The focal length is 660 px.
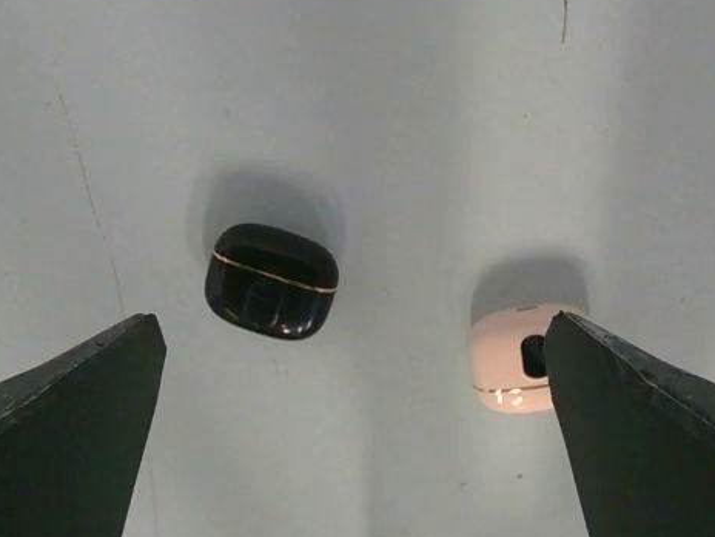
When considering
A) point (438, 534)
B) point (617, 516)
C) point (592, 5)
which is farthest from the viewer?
point (438, 534)

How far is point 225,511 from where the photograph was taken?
33.0 cm

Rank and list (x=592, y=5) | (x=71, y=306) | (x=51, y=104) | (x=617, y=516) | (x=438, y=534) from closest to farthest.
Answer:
1. (x=617, y=516)
2. (x=592, y=5)
3. (x=51, y=104)
4. (x=71, y=306)
5. (x=438, y=534)

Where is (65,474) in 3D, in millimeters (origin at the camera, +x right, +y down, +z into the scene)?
(-45, 31, 101)

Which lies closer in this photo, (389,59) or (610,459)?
(610,459)

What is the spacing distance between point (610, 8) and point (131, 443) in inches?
8.97

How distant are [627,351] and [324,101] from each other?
0.181 m

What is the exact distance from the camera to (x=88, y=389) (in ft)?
0.358

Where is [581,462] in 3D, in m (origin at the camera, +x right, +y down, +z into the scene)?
(0.044, 0.038, 0.130)

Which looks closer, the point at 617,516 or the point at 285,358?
the point at 617,516

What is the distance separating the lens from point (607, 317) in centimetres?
28.8

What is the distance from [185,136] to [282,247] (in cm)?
6.3

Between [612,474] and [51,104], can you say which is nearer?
[612,474]

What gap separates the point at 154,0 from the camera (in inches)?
10.16

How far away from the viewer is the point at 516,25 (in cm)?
25.3

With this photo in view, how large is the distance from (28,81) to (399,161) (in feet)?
0.516

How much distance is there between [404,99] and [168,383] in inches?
6.61

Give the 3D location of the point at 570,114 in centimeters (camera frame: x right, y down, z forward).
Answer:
(8.5, -6.1, 26.3)

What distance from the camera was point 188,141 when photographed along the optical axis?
27.5 centimetres

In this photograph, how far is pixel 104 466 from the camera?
0.116 meters

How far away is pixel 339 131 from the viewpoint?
270 millimetres

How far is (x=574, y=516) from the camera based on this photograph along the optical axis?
320 millimetres

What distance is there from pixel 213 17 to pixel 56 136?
0.085 meters
